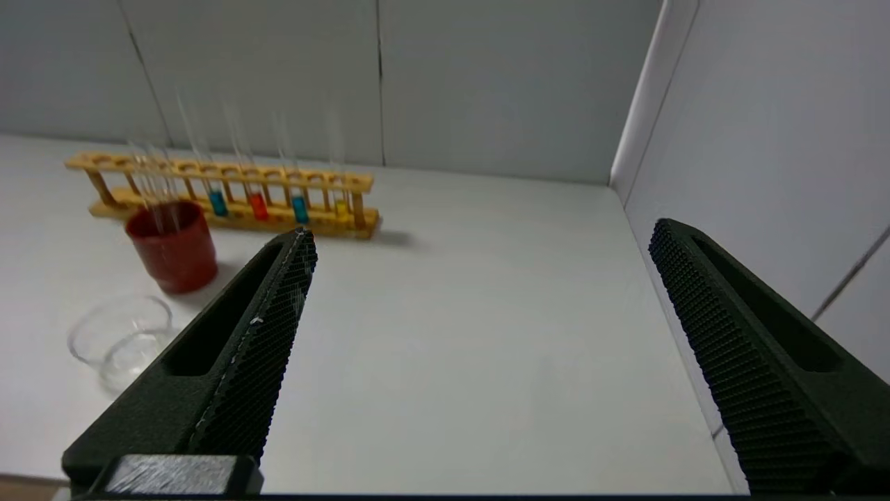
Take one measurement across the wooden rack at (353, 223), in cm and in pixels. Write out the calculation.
True size ≈ 9.4 cm
Edge pixels: (262, 231), (267, 166)
Size in the image = √((267 − 262)² + (231 − 166)²) = 65 px
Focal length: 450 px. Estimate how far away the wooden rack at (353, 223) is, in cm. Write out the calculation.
Depth = focal length × true size / size in the image = 450 × 9.4 / 65 = 65.1 cm
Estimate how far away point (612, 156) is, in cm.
77.0
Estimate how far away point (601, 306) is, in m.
0.575
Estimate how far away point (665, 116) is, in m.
0.610
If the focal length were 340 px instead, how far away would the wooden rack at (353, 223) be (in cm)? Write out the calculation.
Depth = focal length × true size / size in the image = 340 × 9.4 / 65 = 49.2 cm
